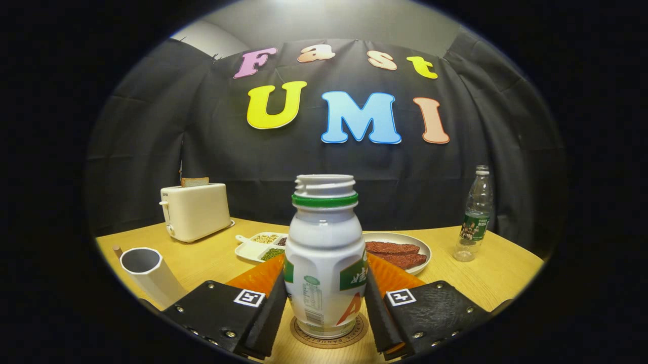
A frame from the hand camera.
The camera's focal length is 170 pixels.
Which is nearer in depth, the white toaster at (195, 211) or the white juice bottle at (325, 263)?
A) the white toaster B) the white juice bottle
B)
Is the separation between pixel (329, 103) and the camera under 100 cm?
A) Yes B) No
A)
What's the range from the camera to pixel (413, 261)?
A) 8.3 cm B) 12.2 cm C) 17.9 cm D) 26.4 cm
D)
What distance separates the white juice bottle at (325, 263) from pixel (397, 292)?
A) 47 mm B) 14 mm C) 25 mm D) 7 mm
A)
